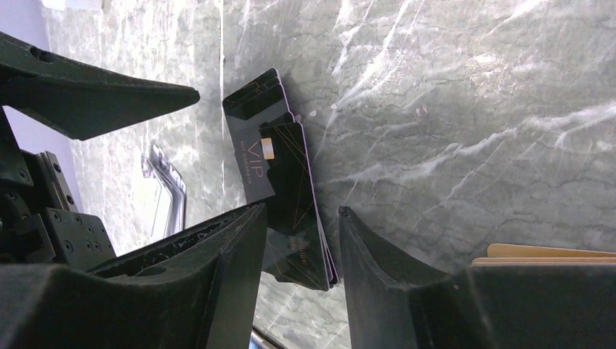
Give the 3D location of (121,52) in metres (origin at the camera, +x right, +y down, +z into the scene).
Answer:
(-0.186, -0.116, 0.302)

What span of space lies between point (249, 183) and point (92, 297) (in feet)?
0.489

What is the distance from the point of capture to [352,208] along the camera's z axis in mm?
149

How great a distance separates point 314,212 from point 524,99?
9.8 centimetres

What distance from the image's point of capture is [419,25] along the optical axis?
110 millimetres

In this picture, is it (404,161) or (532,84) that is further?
(404,161)

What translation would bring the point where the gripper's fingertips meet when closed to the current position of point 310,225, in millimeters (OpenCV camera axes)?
(4, 8, 12)

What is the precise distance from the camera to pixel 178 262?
0.270 ft

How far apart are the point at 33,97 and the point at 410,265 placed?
0.559 ft

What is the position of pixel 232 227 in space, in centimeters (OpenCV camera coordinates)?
(-2.9, 2.0, 11.5)

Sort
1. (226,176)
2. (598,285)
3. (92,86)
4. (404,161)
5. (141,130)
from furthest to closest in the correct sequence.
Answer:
(141,130) → (226,176) → (92,86) → (404,161) → (598,285)

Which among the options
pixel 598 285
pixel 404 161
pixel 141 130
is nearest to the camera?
pixel 598 285

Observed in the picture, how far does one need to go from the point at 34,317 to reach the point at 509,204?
0.385 feet

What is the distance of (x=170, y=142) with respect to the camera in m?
0.272

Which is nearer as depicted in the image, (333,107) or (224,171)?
(333,107)

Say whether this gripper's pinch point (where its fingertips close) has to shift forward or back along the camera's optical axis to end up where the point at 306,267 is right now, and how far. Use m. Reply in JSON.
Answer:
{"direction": "forward", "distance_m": 0.023}

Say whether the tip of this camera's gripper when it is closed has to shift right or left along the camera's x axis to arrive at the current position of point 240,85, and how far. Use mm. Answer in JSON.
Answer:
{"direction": "left", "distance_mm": 38}

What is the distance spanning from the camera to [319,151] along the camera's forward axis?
156 mm

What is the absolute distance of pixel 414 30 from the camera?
0.112 meters

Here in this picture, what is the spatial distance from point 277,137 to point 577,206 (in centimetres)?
12.0

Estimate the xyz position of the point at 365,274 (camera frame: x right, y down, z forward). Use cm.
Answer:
(1.2, 2.5, 7.6)

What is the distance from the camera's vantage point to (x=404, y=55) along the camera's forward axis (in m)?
0.116

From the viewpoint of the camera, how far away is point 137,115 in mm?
189

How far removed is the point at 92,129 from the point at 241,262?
146 mm

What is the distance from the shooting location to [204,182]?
244 mm

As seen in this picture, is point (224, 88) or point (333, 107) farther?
point (224, 88)

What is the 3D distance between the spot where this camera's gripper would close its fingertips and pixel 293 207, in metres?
0.018
